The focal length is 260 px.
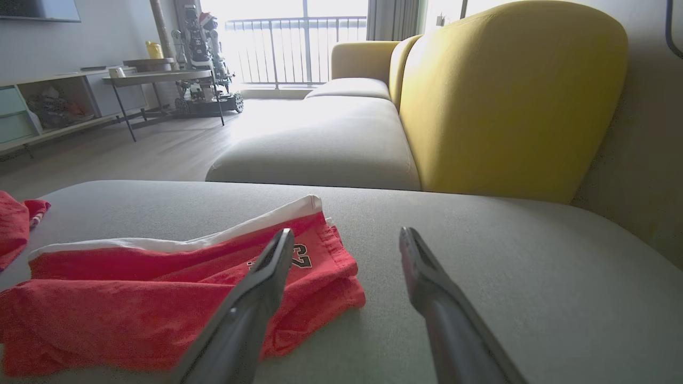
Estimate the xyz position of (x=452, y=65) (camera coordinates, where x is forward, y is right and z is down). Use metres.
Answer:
(0.521, 0.222, -0.297)

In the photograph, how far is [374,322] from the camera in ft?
0.763

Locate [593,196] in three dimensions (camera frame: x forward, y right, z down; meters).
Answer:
(0.512, 0.506, -0.035)

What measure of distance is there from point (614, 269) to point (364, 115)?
0.907 m

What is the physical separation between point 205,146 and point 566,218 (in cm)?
209.9

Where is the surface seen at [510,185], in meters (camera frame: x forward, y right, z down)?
(0.545, 0.353, -0.058)

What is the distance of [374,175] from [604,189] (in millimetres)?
456

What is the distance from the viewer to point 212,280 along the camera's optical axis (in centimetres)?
24.4

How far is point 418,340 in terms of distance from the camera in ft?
0.716

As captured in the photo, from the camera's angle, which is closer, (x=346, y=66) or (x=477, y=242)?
(x=477, y=242)

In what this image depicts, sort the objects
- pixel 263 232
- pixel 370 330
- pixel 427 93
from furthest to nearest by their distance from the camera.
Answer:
pixel 427 93
pixel 263 232
pixel 370 330

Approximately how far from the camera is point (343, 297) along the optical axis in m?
0.232

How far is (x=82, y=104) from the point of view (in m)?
2.005

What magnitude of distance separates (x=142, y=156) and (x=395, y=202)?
6.493ft

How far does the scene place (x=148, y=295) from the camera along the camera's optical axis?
20.8cm

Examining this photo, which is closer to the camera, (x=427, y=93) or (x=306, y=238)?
(x=306, y=238)

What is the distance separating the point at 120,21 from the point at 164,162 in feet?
7.019

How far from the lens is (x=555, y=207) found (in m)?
0.446

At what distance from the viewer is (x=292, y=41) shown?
138.52 inches

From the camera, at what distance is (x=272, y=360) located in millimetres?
206

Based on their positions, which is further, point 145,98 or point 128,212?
point 145,98

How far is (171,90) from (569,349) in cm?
358.7

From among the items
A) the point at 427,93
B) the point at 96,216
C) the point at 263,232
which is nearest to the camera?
the point at 263,232
